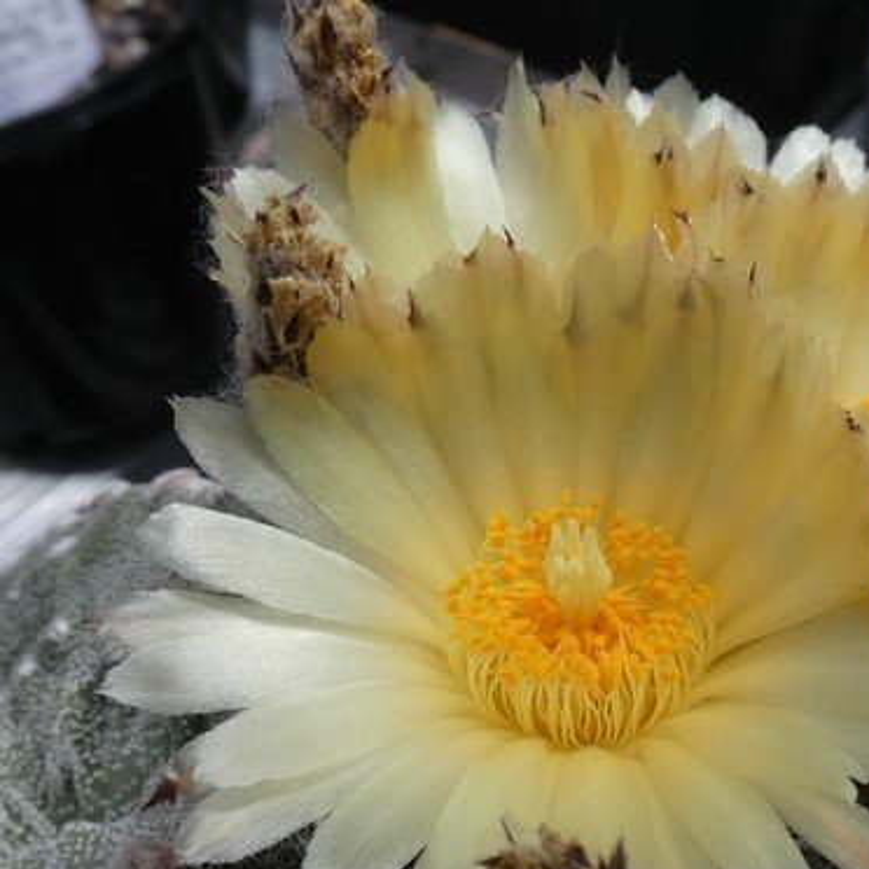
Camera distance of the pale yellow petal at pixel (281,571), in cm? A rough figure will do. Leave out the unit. 16
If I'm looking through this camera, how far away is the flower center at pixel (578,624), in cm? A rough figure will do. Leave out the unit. 18
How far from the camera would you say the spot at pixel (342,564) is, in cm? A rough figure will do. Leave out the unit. 17
